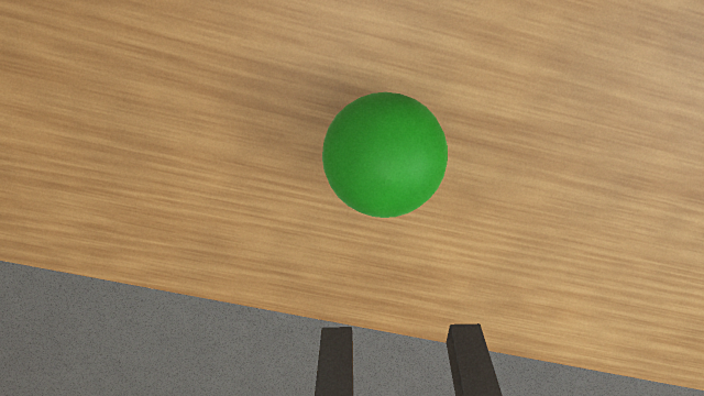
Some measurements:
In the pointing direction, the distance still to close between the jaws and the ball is 0.11 meters.
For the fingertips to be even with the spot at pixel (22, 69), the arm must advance 0.18 meters.
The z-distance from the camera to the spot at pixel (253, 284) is 0.33 meters.
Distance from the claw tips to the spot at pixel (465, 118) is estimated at 0.18 meters.
